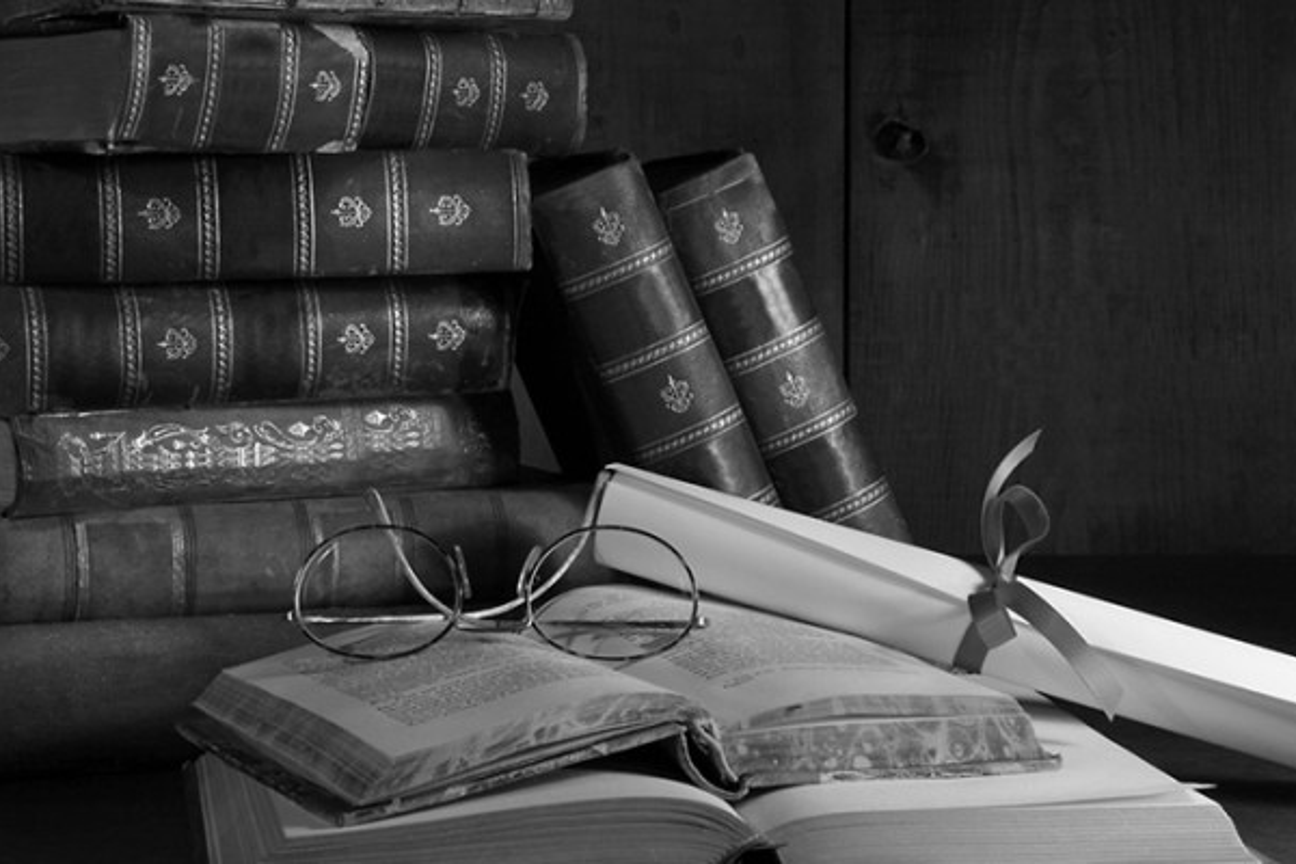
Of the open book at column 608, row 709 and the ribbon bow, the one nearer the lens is the open book.
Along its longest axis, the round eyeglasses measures 13.9 centimeters.
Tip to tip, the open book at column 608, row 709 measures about 24.6 centimeters.
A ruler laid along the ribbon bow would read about 9.0 centimeters.
